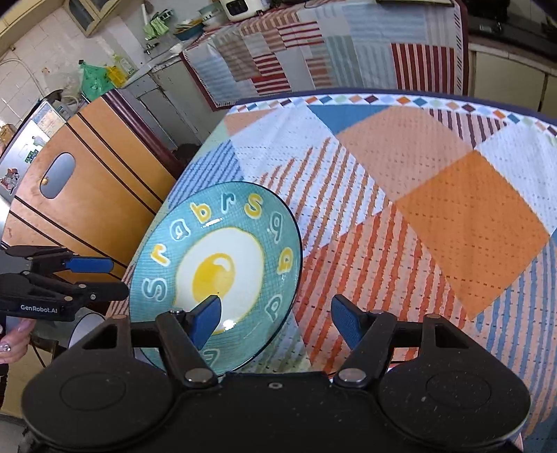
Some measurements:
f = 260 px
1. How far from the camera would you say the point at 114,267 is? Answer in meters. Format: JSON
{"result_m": 0.479}
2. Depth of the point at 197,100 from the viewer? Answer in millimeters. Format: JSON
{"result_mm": 1393}
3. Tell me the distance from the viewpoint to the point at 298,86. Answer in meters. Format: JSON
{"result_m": 1.073}
